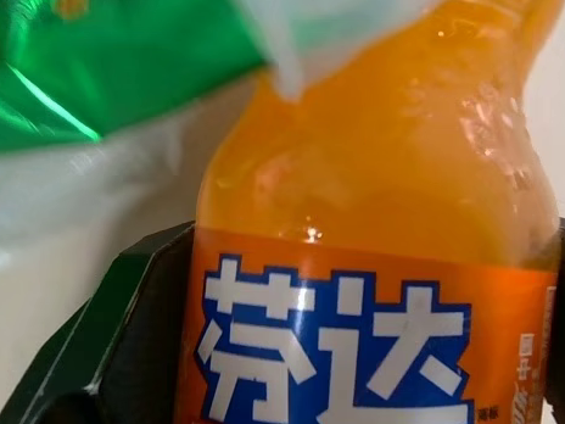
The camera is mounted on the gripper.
quick q: the point at 453,350 under 40 millimetres from the cam? Return a boolean.

False

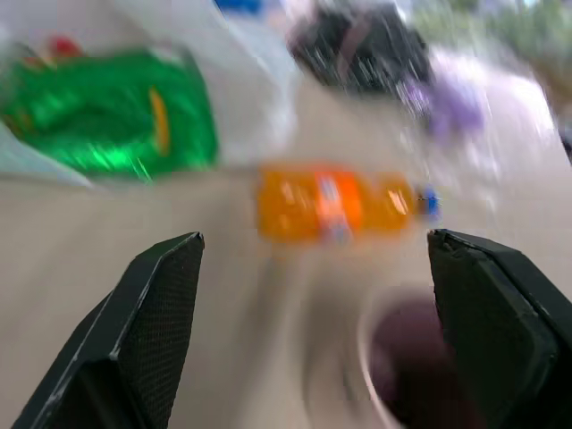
quick q: the orange bottle at 336,205 under 460 millimetres from the cam? Return a boolean.

True

